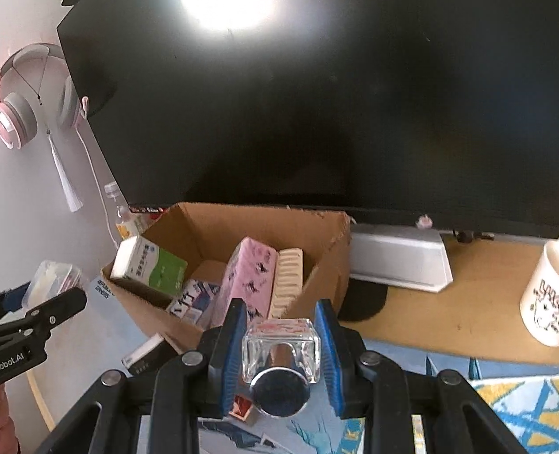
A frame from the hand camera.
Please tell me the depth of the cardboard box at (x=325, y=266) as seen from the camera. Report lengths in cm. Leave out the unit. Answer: 20.8
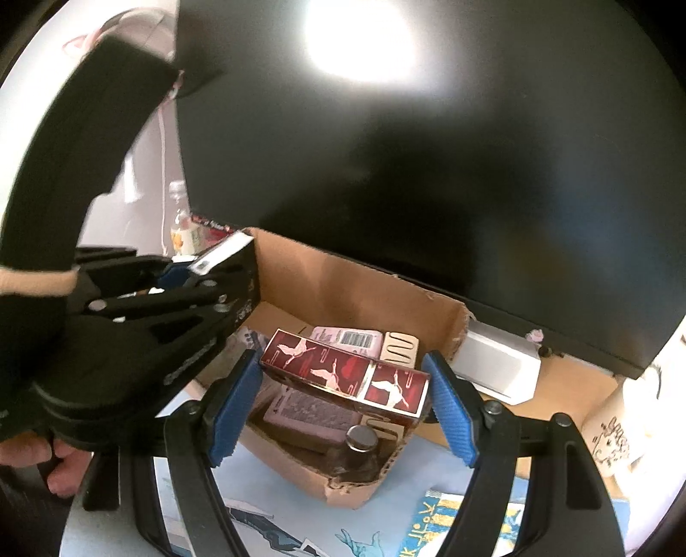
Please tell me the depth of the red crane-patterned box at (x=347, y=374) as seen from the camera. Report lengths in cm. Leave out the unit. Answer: 10.4
